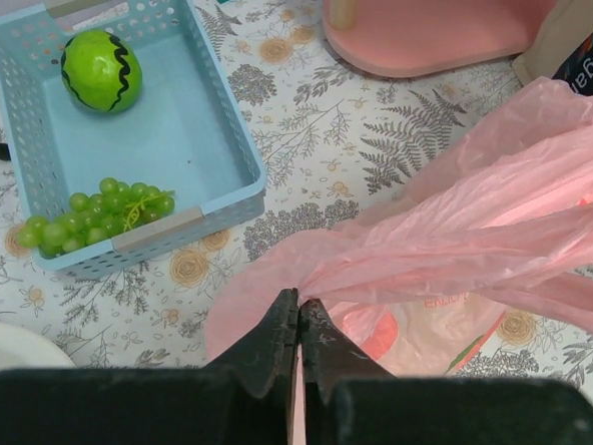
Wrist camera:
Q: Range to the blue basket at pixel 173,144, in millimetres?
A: roughly 484 millimetres
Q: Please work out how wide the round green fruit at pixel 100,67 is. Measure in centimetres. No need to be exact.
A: roughly 8 centimetres
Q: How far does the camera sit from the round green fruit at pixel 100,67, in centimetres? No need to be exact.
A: roughly 43 centimetres
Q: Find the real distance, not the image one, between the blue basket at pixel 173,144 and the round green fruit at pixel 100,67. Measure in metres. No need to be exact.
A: roughly 0.10 metres
